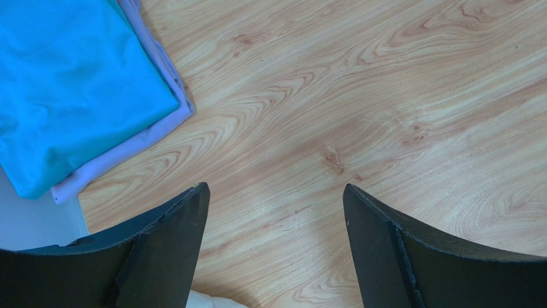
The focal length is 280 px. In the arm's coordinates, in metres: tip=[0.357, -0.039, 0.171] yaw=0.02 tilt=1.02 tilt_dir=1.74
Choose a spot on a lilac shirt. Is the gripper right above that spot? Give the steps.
Lilac shirt: at (65, 191)
Spot straight below the gripper: (310, 191)
Offset right in the picture: about -0.312 m
Offset up in the picture: about -0.002 m
Picture right, in the arm's axes = (cos(yaw), sin(yaw)) = (cos(0.02), sin(0.02)) = (1.000, 0.020)
Picture up, in the arm's axes = (-sin(yaw), cos(yaw)) = (-0.020, 1.000)
Move = offset right * picture right + offset up * picture up = -0.312 * (1.000, 0.020) + (-0.002) * (-0.020, 1.000) = (-0.312, -0.008) m
Target = tip + move = (0.357, -0.039) + (-0.312, -0.008) = (0.045, -0.047) m
Length of the move = sqrt((-0.312)^2 + (-0.008)^2) = 0.312 m
Lined up (within 0.02 m)? 0.312 >= 0.02, so no
